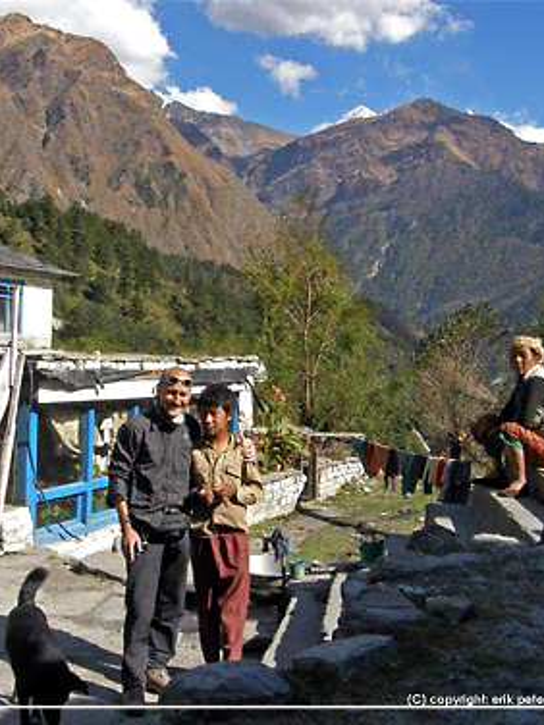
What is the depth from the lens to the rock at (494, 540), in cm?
466.8
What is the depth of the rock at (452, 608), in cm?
327.0
